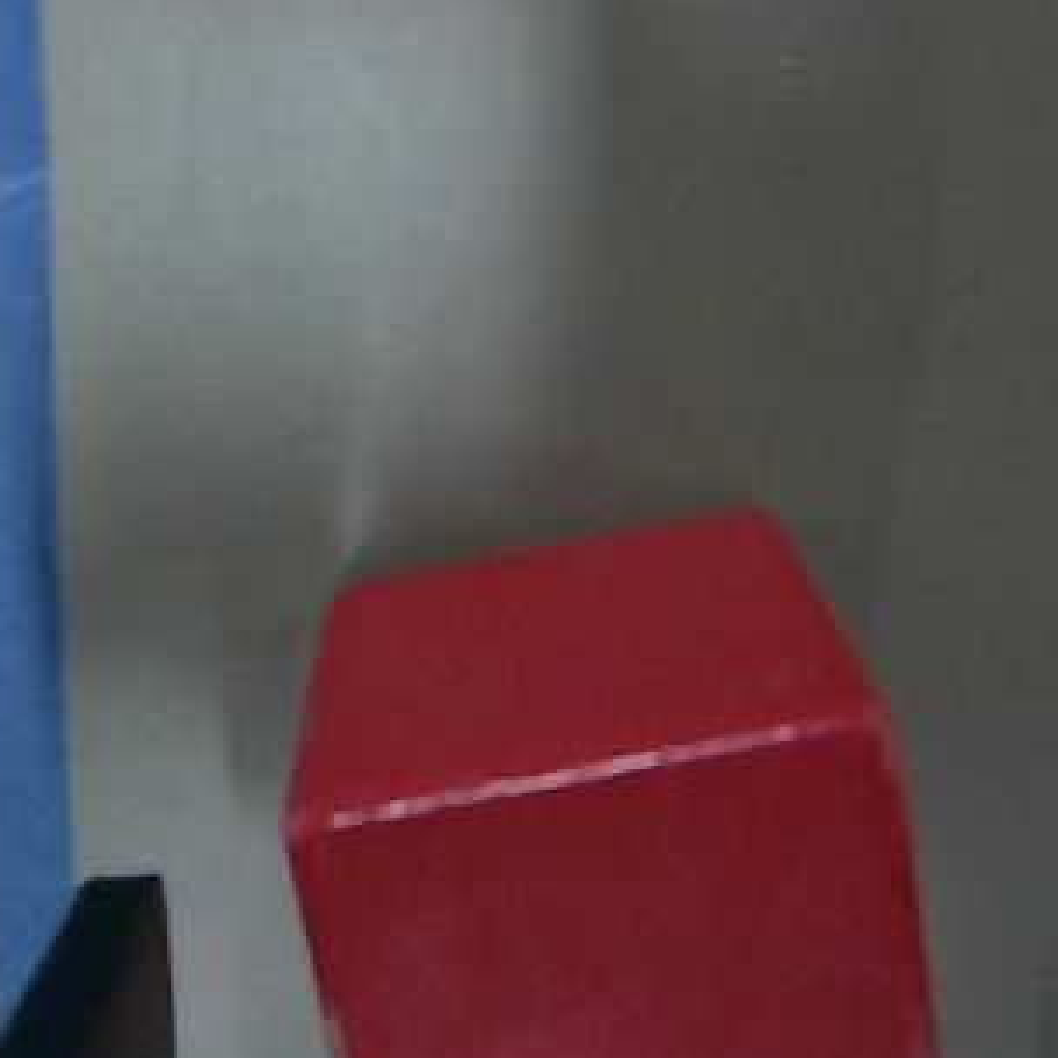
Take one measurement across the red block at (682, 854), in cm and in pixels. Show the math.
True span ≈ 4.9 cm
Opposite edges: (301, 906), (905, 825)
Span in pixels = √((905 − 301)² + (906 − 825)²) = 609 px
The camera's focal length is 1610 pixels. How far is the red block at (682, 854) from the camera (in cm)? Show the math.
Depth = focal length × true span ÷ span in pixels = 1610 × 4.9 ÷ 609 = 13.0 cm
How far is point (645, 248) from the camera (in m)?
0.17
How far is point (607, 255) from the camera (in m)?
0.17
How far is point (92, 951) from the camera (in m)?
0.13
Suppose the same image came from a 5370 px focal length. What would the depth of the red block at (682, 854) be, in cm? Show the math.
Depth = focal length × true span ÷ span in pixels = 5370 × 4.9 ÷ 609 = 43.2 cm
